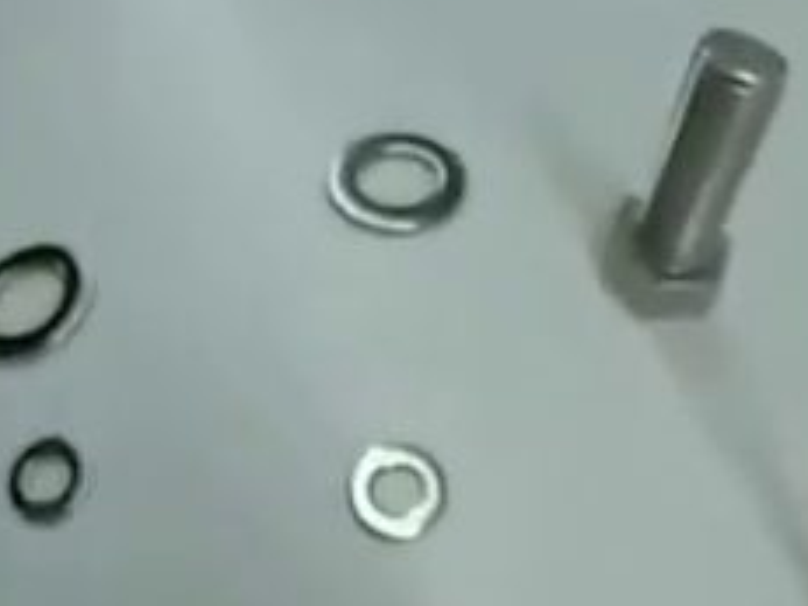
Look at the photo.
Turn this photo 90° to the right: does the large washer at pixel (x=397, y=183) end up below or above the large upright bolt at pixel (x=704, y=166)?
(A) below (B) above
(B) above
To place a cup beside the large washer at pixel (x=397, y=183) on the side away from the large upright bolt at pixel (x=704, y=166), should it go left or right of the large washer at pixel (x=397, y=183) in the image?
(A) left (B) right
(A) left
